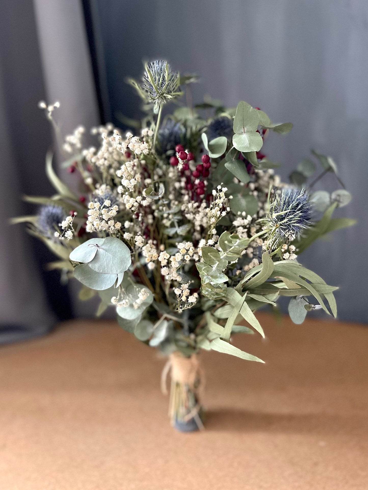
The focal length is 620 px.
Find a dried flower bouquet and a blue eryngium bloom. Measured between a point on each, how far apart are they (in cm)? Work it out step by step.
Dried flower bouquet: pixel (187, 228), depth ~ 56.6 cm
Blue eryngium bloom: pixel (287, 216), depth ~ 52.6 cm
Gap across the image ~ 8.5 cm
Depth gap = 56.6 - 52.6 = 4.0 cm
Total distance = sqrt(gap across the image**2 + depth gap**2) = sqrt(8.5**2 + 4.0**2) = 9.4 cm
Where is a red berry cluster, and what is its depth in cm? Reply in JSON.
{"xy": [195, 173], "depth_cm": 56.6}
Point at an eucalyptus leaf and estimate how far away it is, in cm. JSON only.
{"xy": [232, 350], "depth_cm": 54.7}
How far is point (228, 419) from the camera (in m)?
0.71
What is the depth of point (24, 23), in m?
0.80
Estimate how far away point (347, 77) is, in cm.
80.9
